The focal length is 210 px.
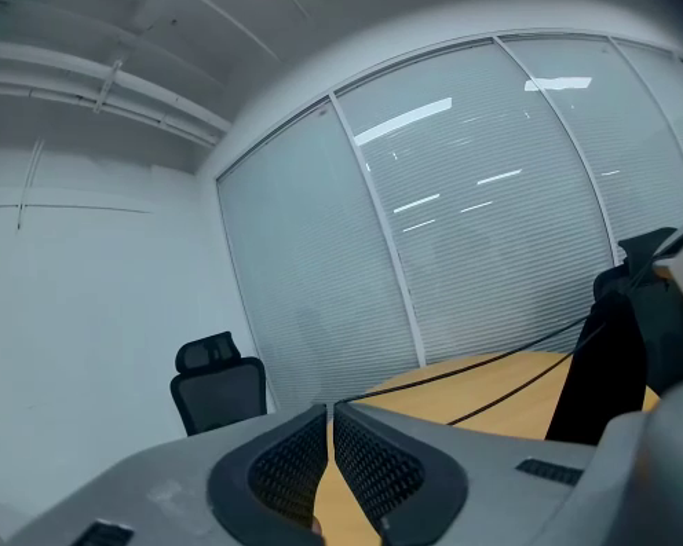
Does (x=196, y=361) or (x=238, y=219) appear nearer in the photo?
(x=196, y=361)

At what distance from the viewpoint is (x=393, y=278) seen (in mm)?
1006

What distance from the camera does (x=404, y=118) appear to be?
97.8 centimetres

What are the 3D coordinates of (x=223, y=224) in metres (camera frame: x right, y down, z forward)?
(-0.884, -0.389, 1.442)

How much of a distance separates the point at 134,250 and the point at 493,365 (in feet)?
6.47

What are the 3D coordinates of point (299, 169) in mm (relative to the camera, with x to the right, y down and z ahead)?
(-243, -630, 1200)

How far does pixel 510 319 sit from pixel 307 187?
4.066ft

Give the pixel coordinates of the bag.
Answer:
[610,351]

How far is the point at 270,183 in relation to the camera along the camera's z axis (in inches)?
50.35

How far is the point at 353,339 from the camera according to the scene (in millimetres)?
1075

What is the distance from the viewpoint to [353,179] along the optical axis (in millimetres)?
1081

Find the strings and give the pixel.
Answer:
(486, 362)

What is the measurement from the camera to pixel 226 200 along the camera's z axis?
1439mm

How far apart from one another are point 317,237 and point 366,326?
557mm

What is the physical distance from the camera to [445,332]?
905 mm

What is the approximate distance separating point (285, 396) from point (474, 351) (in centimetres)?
119.8

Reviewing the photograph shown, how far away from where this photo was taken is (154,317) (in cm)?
91.4

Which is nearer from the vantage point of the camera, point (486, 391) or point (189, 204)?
point (486, 391)

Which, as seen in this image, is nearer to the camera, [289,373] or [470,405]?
[470,405]
